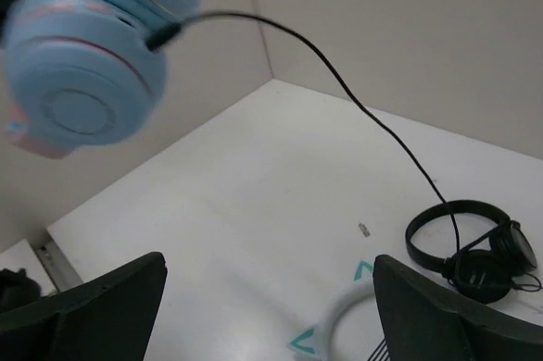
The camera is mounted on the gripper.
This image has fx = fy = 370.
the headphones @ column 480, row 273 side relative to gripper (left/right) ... right
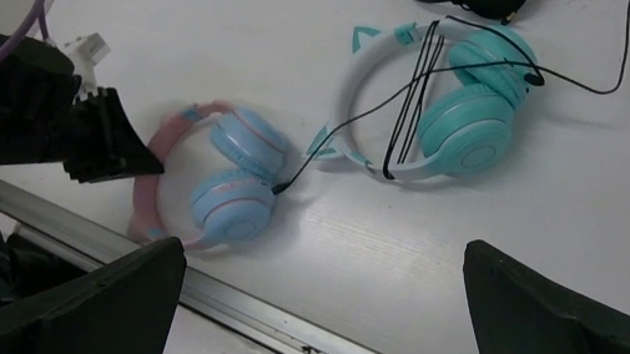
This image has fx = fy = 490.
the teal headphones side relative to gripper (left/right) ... right
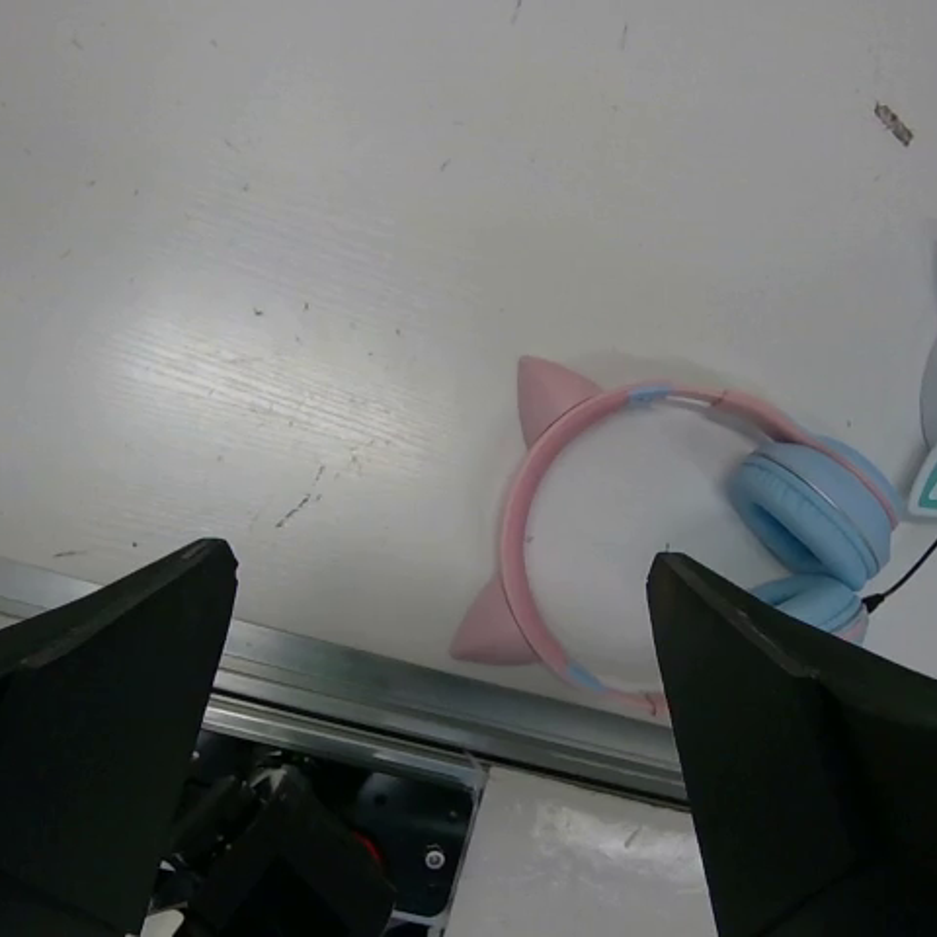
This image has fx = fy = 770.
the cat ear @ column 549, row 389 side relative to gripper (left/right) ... right
